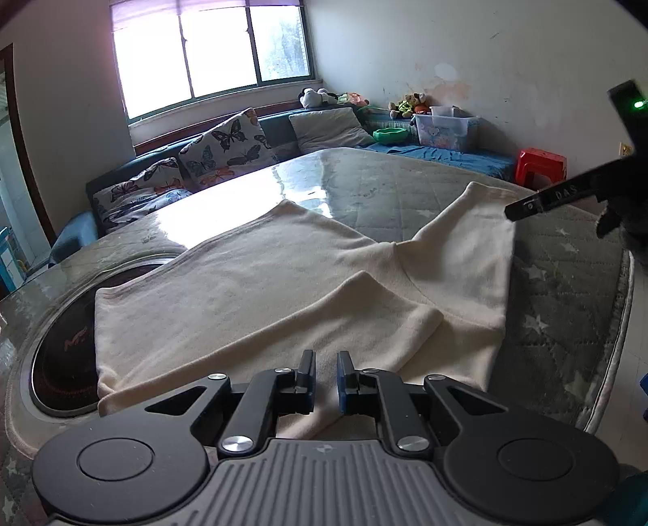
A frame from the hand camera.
**What depth would a depth sensor at the camera report for point [178, 129]?
A) 1.8 ft
B) 0.9 ft
C) 7.0 ft
D) 3.5 ft**
C

**Is point [458, 294] nearer the camera than point [149, 425], or is it the reverse?
A) point [458, 294]
B) point [149, 425]**
B

**What's the straight distance from point [257, 87] over to point [312, 82]?
A) 1.0 ft
B) 0.5 ft
C) 2.0 ft**
C

**how far away is point [178, 129] from point [546, 143]
A) 9.3 ft
B) 5.0 ft
C) 17.3 ft**
A

